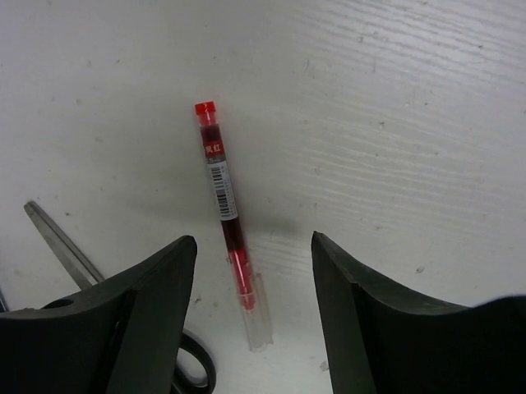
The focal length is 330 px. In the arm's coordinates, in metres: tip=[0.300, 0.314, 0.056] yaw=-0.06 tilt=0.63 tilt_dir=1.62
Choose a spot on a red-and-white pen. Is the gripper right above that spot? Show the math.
Red-and-white pen: at (226, 222)
Spot straight below the gripper: (258, 224)
Offset right in the image ≈ -0.016 m
Offset up in the image ≈ 0.002 m
Image right, in the arm's axes = (cos(yaw), sin(yaw)) = (cos(-0.06), sin(-0.06)) = (0.998, -0.060)
Image up, in the arm's axes = (-sin(yaw), cos(yaw)) = (0.060, 0.998)
Move = offset right * image right + offset up * image up = -0.016 * (0.998, -0.060) + 0.002 * (0.060, 0.998) = (-0.016, 0.003) m
Goal = tip + move = (0.300, 0.314) + (-0.016, 0.003) = (0.284, 0.317) m
Distance to move = sqrt((-0.016)^2 + 0.003^2) = 0.016 m
Lined up (within 0.02 m)? 0.016 < 0.02, so yes
